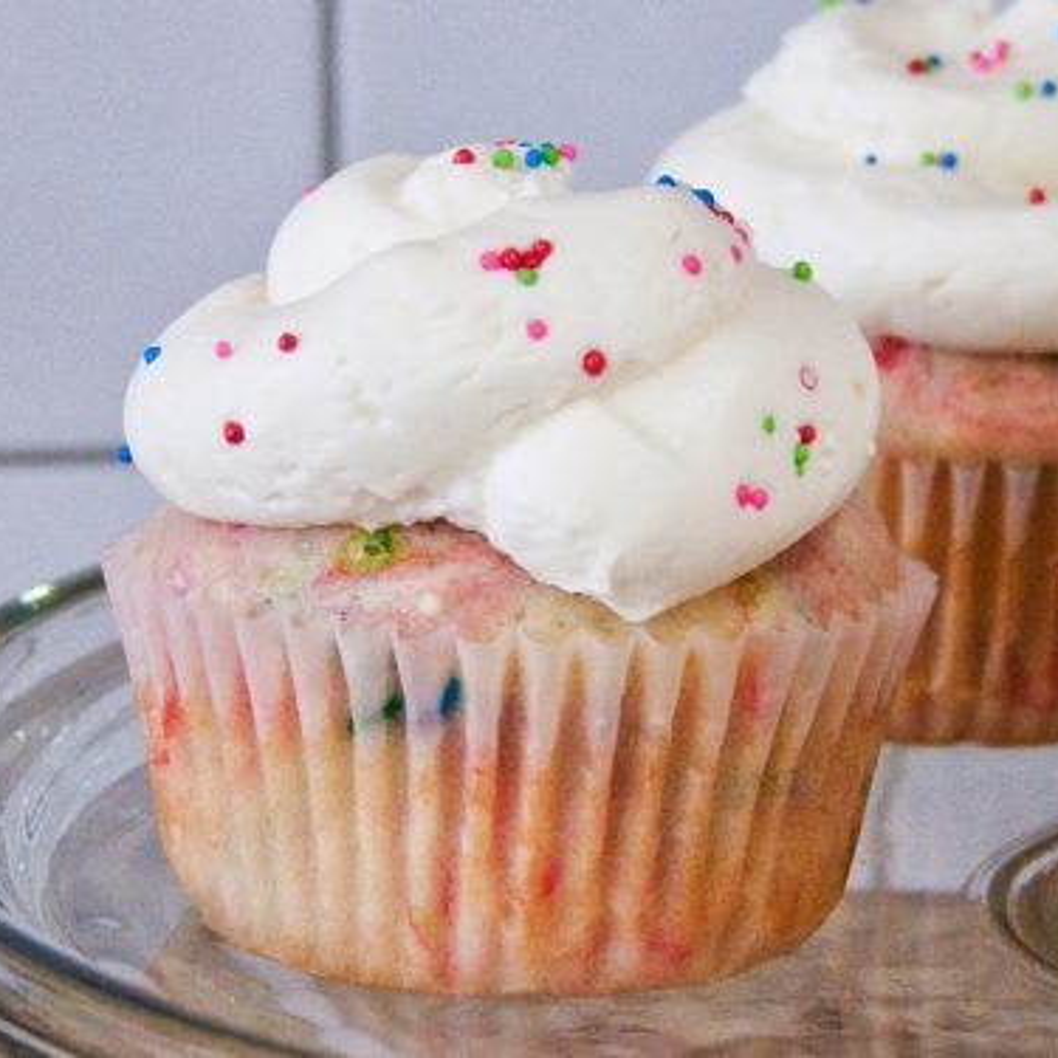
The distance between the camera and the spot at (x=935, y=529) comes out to 401 millimeters.
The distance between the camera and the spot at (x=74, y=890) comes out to 360 millimeters.
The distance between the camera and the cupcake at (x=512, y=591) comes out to 338 millimeters.
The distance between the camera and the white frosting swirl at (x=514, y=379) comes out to 332 millimeters.
